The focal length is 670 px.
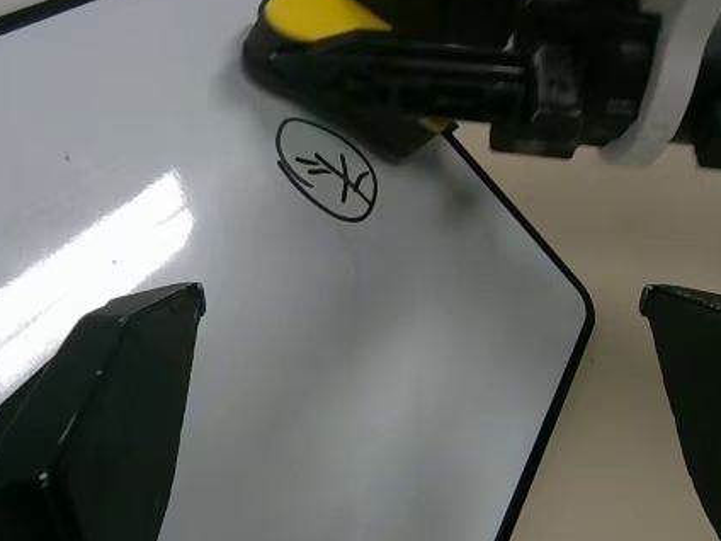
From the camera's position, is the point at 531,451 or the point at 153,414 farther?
the point at 531,451

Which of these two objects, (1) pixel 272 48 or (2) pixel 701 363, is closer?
(2) pixel 701 363

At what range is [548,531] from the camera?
8.63 inches

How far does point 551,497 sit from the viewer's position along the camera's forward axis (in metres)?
0.23

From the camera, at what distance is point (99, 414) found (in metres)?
0.07

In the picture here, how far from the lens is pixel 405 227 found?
0.872 feet

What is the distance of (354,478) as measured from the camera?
0.21 meters

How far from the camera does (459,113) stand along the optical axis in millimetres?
200

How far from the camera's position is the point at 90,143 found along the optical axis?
21.0cm

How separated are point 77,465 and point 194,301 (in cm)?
4.2

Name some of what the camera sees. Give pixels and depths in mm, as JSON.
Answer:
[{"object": "board", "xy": [82, 179], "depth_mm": 204}, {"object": "eraser", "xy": [335, 17], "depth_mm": 208}]

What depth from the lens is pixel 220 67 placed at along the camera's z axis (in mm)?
246

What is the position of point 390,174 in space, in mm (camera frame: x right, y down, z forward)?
(12, -39, 268)

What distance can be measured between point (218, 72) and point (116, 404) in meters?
0.20

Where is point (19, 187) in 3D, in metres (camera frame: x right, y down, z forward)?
(-0.097, -0.024, 0.190)

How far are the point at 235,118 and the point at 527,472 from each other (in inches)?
6.48

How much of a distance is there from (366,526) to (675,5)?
173 mm

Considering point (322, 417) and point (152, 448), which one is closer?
point (152, 448)
